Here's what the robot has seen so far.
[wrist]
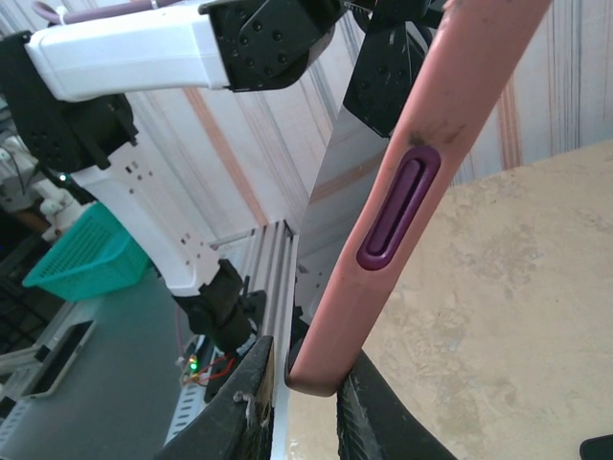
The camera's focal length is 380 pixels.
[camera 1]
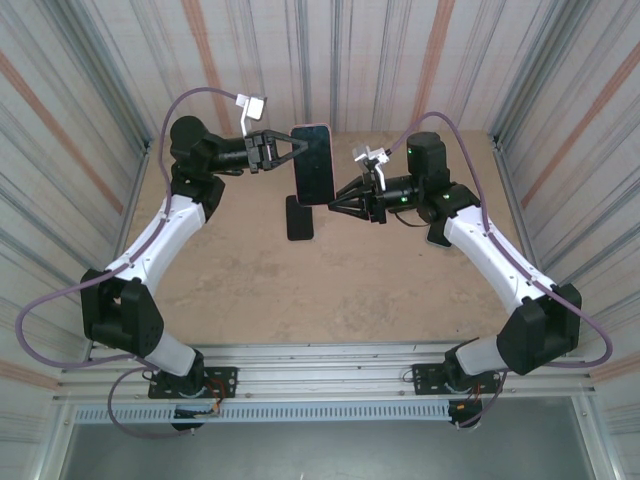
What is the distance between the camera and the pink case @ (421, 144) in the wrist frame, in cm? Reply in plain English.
It's 6.2 cm away.
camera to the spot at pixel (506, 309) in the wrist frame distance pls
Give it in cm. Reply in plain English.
Depth: 46.0 cm.
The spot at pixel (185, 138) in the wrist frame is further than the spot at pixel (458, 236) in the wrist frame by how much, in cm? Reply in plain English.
Roughly 15.1 cm.
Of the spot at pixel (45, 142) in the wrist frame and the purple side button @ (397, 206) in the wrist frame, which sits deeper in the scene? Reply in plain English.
The spot at pixel (45, 142) in the wrist frame is further.
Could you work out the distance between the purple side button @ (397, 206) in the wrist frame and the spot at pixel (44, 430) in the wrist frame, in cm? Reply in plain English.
The distance is about 76.5 cm.
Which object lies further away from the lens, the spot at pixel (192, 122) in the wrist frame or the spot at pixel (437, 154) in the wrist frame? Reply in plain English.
The spot at pixel (192, 122) in the wrist frame is the farther one.
